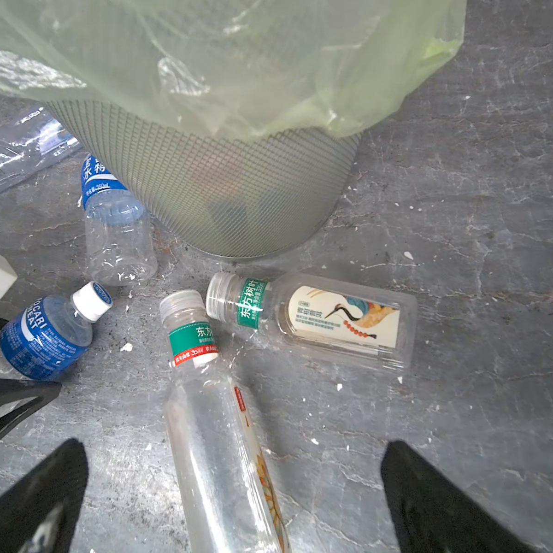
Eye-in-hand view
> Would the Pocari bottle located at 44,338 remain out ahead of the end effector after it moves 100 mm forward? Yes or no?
yes
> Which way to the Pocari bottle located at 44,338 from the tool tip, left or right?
left
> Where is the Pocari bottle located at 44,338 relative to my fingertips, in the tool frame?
left: 169 mm, down: 84 mm, forward: 166 mm
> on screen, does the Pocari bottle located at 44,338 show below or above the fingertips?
above
